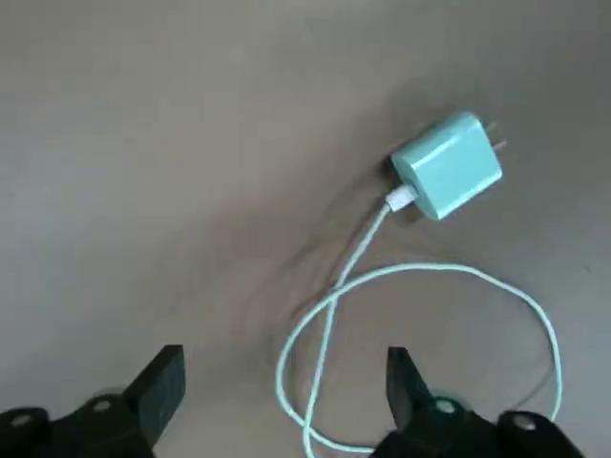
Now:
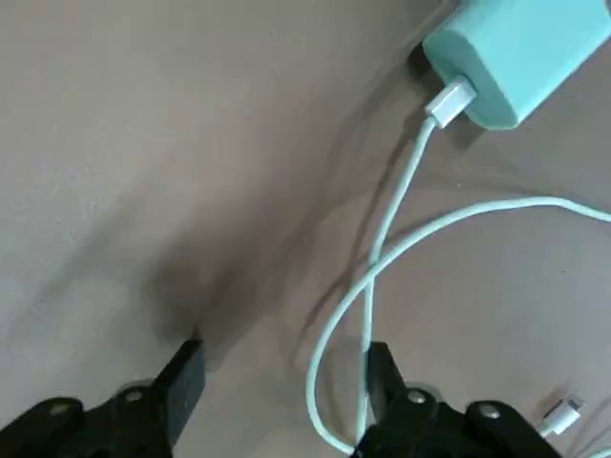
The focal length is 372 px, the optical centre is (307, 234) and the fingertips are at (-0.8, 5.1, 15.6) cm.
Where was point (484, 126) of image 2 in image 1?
[425, 213]
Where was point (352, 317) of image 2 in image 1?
[317, 321]
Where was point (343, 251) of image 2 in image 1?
[318, 277]
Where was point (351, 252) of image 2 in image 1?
[324, 278]
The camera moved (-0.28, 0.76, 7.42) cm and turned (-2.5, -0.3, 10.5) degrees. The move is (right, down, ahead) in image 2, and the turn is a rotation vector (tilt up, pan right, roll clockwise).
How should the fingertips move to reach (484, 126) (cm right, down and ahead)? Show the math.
Match in image 1: (425, 213)
Lens distortion: small
Corrected for the turn = (425, 213) rotated by (2.5, 0.3, -10.5) degrees = (420, 175)
Shift in x = 420 - 484 = -64 px
Pixels from centre = 420 - 307 = 113 px
Depth = (focal length * move right - pixels from centre * move ahead) / shift = (372 * (-0.28) - 113 * 7.42) / (-64) = (-104.16 - 838.46) / (-64) = -942.62 / (-64) = 14.7 cm
Right of the camera = (x - centre x) * depth / focal length = (484 - 307) * 14.7 / 372 = 7.0 cm
Down from the camera = (y - centre y) * depth / focal length = (126 - 234) * 14.7 / 372 = -4.3 cm
Offset = (right, down, depth) - fingertips = (7.0, -4.3, 14.7) - (-0.8, 5.1, 15.6) = (7.8, -9.4, -0.9) cm
If I closed now, would that point be between the fingertips? no
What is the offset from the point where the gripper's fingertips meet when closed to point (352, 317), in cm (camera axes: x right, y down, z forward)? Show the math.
Match in image 1: (317, 321)
Lens distortion: small
Corrected for the turn = (317, 321) rotated by (2.5, 0.3, -10.5) degrees = (333, 301)
Shift in x = 333 - 352 = -19 px
Pixels from centre = 333 - 307 = 26 px
Depth = (focal length * move right - pixels from centre * move ahead) / shift = (372 * (-0.28) - 26 * 7.42) / (-19) = (-104.16 - 192.92) / (-19) = -297.08 / (-19) = 15.6 cm
Right of the camera = (x - centre x) * depth / focal length = (352 - 307) * 15.6 / 372 = 1.9 cm
Down from the camera = (y - centre y) * depth / focal length = (317 - 234) * 15.6 / 372 = 3.5 cm
Offset = (right, down, depth) - fingertips = (1.9, 3.5, 15.6) - (-0.8, 5.1, 15.6) = (2.7, -1.6, 0.0) cm
If I closed now, would that point be between the fingertips? maybe
